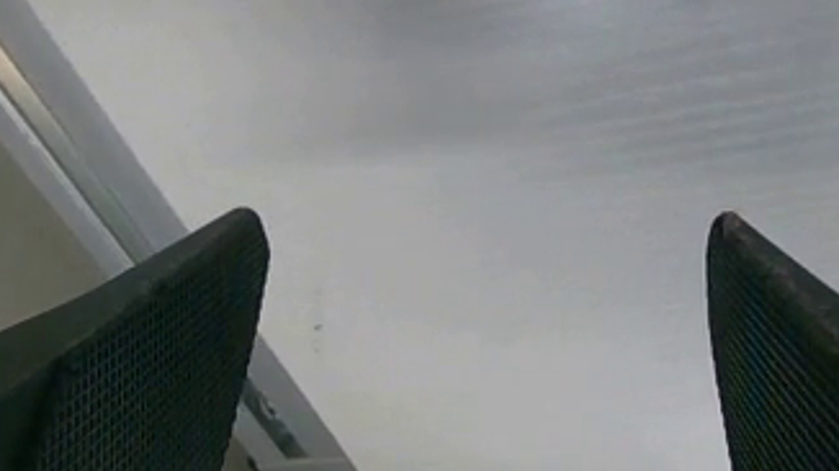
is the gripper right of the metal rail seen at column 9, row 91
yes

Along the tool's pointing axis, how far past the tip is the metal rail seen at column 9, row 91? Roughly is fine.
About 6 cm, forward only.

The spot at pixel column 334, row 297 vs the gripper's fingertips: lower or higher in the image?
In the image, the spot at pixel column 334, row 297 appears lower than the gripper's fingertips.

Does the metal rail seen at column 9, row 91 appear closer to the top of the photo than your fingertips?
Yes.

